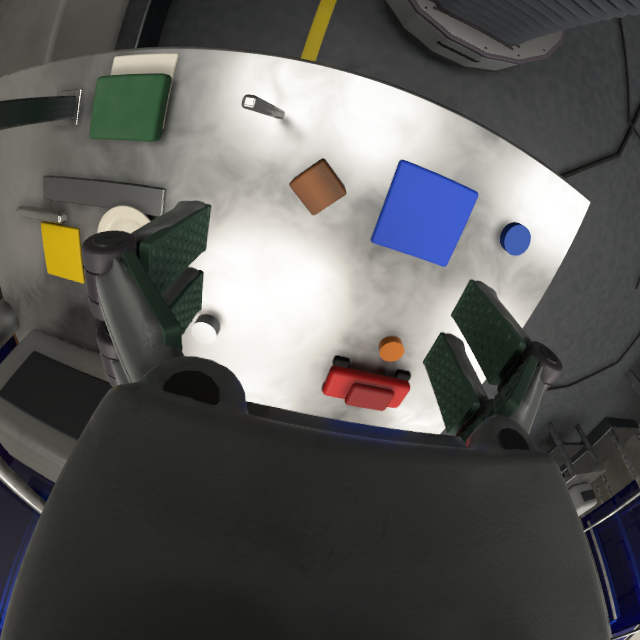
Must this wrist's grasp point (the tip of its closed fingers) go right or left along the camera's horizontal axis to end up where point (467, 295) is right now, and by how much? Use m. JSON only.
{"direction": "right", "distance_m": 0.059}

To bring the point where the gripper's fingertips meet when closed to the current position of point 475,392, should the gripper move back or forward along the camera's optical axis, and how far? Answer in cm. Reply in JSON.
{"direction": "back", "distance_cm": 1.9}

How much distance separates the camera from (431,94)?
794mm

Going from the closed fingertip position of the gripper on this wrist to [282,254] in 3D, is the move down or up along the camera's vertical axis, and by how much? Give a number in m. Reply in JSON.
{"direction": "up", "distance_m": 0.063}

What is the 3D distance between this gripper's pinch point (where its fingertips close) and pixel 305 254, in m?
0.22

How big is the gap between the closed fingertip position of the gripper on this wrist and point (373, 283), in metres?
0.24

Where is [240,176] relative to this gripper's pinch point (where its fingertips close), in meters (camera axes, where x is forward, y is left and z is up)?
(0.162, 0.090, 0.141)

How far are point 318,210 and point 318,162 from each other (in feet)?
0.15

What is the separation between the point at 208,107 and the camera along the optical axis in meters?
0.25

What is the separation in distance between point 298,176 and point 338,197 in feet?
0.14

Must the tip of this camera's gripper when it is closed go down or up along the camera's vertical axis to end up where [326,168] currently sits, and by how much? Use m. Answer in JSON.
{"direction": "up", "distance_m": 0.124}

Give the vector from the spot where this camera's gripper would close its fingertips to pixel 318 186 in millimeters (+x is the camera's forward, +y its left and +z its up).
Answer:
(131, 7, 110)

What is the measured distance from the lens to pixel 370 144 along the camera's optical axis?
10.59 inches

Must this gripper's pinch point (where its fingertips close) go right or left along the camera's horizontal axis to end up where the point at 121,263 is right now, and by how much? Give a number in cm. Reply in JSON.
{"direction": "left", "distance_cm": 5.2}

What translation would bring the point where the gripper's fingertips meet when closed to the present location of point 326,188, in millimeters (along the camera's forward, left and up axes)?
(132, -1, 108)

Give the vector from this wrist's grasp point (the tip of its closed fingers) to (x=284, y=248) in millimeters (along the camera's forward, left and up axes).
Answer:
(209, 45, 69)

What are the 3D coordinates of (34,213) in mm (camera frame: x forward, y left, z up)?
(282, 413, 154)

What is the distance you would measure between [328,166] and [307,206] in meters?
0.04

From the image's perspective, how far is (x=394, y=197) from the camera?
29.6 centimetres

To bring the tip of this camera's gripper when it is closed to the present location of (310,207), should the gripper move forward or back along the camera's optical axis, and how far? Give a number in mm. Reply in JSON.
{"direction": "forward", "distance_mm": 143}
